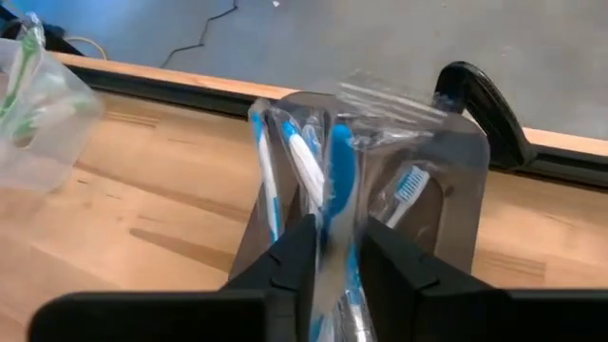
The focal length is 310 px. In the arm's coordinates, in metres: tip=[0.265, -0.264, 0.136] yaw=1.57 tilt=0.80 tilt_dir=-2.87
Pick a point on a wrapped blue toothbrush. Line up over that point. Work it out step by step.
Wrapped blue toothbrush: pixel (339, 180)
Going straight down, the gripper lands at: (339, 222)
Offset right in the image ~ 0.005 m
Offset up in the image ~ 0.005 m
Image right, in the arm's axes = (cos(yaw), sin(yaw)) = (cos(1.57), sin(1.57)) = (0.001, 1.000)
Image up, in the arm's axes = (-sin(yaw), cos(yaw)) = (-1.000, 0.001)
Move = offset right * image right + offset up * image up = 0.005 * (0.001, 1.000) + 0.005 * (-1.000, 0.001) = (-0.005, 0.005) m
New position = tip + move = (0.265, -0.264) + (-0.005, 0.005) = (0.260, -0.259) m
Distance to move = sqrt((-0.005)**2 + 0.005**2) = 0.007 m
Lined up to begin with (within 0.02 m)? 0.007 < 0.02, so yes
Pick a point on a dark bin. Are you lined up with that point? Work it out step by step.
Dark bin: pixel (456, 190)
Going straight down, the gripper lands at: (339, 222)
Offset right in the image ~ 0.067 m
Offset up in the image ~ 0.051 m
Image right, in the arm's axes = (cos(yaw), sin(yaw)) = (cos(1.57), sin(1.57)) = (0.001, 1.000)
Image up, in the arm's axes = (-sin(yaw), cos(yaw)) = (-1.000, 0.001)
Move = offset right * image right + offset up * image up = 0.067 * (0.001, 1.000) + 0.051 * (-1.000, 0.001) = (-0.051, 0.067) m
New position = tip + move = (0.265, -0.264) + (-0.051, 0.067) = (0.214, -0.197) m
Distance to move = sqrt((-0.051)**2 + 0.067**2) = 0.084 m
Lined up (within 0.02 m)? 0.084 >= 0.02, so no
